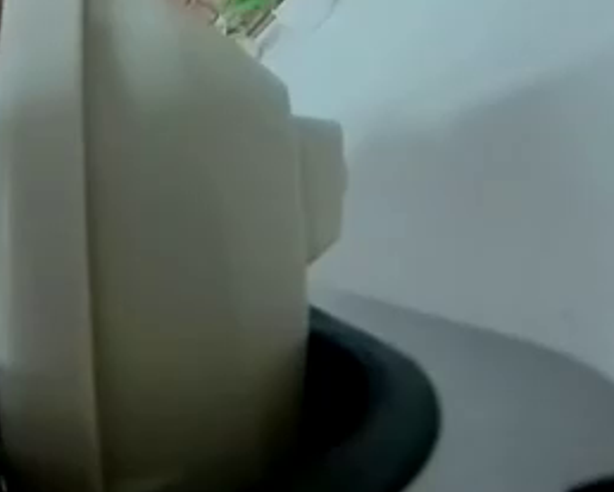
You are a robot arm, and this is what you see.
In this photo, of the point at (203, 10) and the point at (374, 89), the one closer to the camera is the point at (374, 89).
The distance from the point at (203, 10) to the point at (405, 250) is 532 mm.
In this image, the depth of the point at (405, 250) is roughly 158 mm.
The point at (422, 103) appears at a camera distance of 176 mm.
The distance separating the point at (422, 103) and the point at (374, 89) is roughly 45 mm.
Seen from the camera, the point at (386, 53) lies at a depth of 212 mm.
The point at (455, 172) is at a depth of 149 mm.
